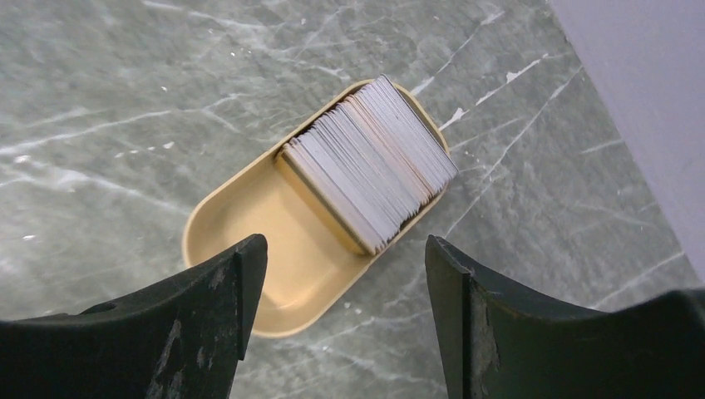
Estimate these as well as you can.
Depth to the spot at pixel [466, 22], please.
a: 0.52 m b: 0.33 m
b: 0.33 m
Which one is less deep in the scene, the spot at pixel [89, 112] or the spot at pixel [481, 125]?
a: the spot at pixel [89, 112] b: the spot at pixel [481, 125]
a: the spot at pixel [89, 112]
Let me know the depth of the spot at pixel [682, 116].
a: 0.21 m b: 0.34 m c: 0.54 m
b: 0.34 m
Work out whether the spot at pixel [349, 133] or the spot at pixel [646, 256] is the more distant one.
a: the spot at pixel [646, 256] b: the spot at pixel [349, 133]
a: the spot at pixel [646, 256]
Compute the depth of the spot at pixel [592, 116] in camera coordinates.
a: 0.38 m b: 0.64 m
a: 0.38 m
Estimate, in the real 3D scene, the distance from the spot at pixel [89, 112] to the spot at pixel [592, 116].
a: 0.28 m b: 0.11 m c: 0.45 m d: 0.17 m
c: 0.45 m
